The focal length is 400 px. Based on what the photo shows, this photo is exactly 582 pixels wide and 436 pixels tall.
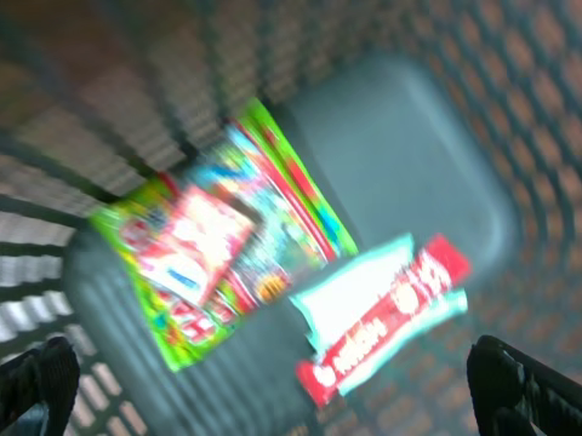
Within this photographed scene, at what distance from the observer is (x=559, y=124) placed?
281 mm

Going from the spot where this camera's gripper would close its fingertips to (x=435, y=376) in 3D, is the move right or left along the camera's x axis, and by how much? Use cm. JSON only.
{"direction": "right", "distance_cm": 10.5}

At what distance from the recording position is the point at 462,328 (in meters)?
0.306

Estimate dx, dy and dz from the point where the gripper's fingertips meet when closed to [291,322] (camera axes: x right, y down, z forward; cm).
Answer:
(0.5, 5.4, 23.4)

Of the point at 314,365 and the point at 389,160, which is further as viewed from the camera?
the point at 389,160

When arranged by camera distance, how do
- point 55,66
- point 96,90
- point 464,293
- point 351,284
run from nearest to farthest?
point 55,66, point 96,90, point 351,284, point 464,293

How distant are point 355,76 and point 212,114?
0.150 meters

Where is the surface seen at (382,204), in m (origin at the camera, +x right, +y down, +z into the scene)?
(0.080, -0.012, 0.351)

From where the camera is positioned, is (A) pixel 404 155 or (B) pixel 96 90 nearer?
(B) pixel 96 90

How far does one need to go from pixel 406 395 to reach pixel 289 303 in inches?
4.40

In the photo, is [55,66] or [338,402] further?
[338,402]

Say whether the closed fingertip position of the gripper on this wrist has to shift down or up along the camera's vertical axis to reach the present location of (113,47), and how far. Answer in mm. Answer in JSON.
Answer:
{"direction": "up", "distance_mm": 102}

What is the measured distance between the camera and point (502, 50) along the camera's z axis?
0.283 meters

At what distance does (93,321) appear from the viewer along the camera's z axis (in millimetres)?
300

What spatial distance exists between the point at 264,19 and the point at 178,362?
0.842ft

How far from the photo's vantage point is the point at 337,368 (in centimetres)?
29.0

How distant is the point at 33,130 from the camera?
0.559ft

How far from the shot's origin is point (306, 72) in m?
0.308

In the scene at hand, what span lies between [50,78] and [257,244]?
0.189 metres

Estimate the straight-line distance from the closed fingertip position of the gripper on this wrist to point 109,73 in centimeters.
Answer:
14.2

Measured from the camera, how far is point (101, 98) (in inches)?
7.06

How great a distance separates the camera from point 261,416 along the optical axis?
32.0 centimetres

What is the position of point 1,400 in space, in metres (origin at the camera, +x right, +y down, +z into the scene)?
(-0.052, 0.033, 0.068)

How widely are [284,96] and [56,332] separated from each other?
0.245 metres

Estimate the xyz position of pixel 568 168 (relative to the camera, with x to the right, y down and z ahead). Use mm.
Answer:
(203, -36, 294)

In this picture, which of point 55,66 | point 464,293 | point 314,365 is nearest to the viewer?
point 55,66

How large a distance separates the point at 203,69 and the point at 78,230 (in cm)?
17.3
